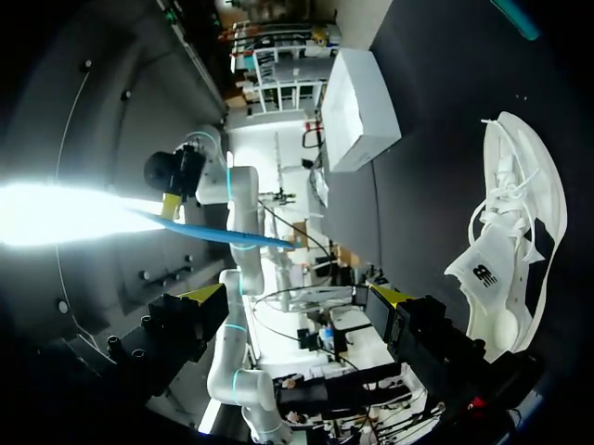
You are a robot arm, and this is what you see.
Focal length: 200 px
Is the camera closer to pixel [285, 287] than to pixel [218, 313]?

no

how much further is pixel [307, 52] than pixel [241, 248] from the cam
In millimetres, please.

1918 millimeters

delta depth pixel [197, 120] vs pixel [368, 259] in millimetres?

3331 millimeters

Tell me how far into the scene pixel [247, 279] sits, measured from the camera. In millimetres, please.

621 millimeters

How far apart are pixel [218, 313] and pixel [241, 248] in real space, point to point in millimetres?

513 millimeters

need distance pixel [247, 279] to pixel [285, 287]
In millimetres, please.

1360 millimeters

